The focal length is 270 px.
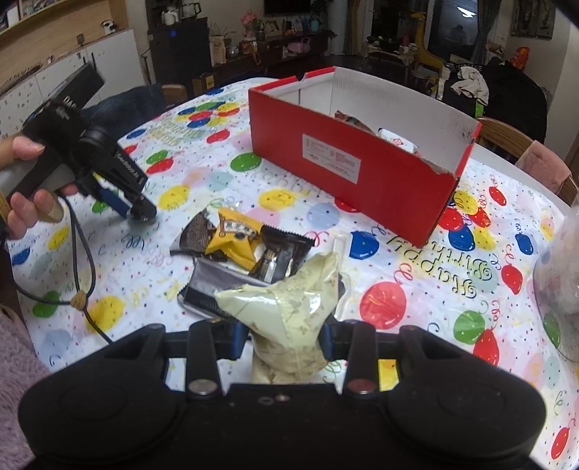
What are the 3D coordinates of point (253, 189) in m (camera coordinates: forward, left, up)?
(0.343, 0.038, 0.074)

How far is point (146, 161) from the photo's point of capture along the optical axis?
0.404 meters

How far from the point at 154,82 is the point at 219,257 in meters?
2.643

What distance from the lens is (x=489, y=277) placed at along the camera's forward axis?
251 mm

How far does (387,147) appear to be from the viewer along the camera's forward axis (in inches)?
9.00

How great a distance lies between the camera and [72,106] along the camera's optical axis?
0.160m

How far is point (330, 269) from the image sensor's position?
0.125 metres

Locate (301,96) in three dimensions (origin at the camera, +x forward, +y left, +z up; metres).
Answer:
(0.392, -0.029, 0.246)

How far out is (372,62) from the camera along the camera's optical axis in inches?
119.21

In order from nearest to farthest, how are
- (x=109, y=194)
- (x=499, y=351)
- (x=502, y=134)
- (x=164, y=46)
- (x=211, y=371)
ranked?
(x=211, y=371) → (x=499, y=351) → (x=109, y=194) → (x=502, y=134) → (x=164, y=46)

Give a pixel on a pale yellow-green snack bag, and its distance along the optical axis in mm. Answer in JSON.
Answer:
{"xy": [289, 307], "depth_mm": 114}

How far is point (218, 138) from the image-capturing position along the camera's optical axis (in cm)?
43.4

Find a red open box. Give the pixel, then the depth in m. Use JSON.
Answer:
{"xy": [362, 173], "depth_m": 0.275}

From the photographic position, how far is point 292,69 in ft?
9.663

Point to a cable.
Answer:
(76,260)

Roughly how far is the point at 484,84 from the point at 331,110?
160.5 cm

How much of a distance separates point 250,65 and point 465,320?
3.177 meters

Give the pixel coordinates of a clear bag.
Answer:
(560, 271)

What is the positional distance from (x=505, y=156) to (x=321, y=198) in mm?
697

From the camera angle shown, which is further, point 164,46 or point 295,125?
point 164,46

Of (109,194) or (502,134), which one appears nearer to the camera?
(109,194)
